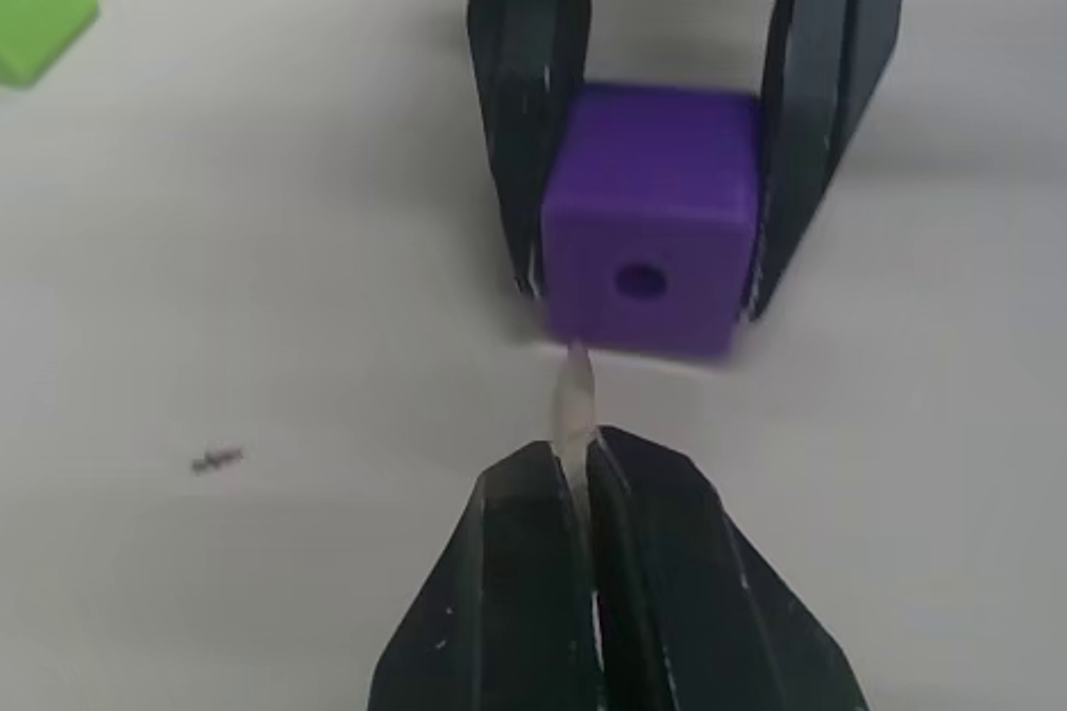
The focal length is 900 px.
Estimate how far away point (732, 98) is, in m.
0.13
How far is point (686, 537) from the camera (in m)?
0.07
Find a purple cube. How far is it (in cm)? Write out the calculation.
Pixel: (650, 251)
Edges: (638, 352), (660, 87)
Apparent span = √((660 − 638)² + (352 − 87)²) = 266 px
True span ≈ 3.9 cm
Distance from the camera = focal length × true span / apparent span = 900 × 3.9 / 266 = 13.2 cm
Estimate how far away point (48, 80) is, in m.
0.19
